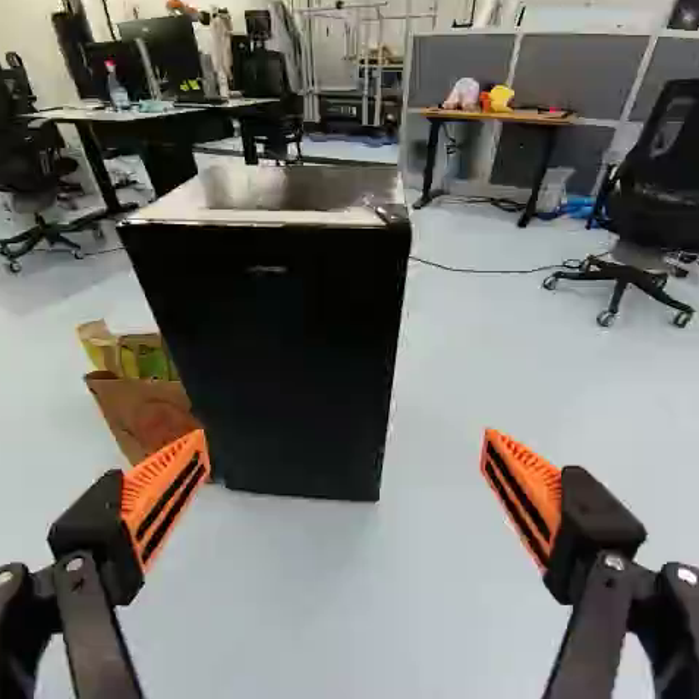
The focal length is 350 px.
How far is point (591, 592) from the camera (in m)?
0.10
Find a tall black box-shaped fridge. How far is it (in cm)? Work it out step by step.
Location: (276, 348)
Edges: (155, 316), (399, 335)
Size in pixels = sqrt((399 - 155)^2 + (335 - 316)^2) = 245 px
Physical size: about 44.2 cm
Distance = focal length * physical size / size in pixels = 350 * 44.2 / 245 = 63.1 cm
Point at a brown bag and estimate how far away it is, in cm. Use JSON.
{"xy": [139, 418], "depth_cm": 100.6}
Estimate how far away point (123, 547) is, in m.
0.12
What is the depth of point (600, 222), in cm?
176.4
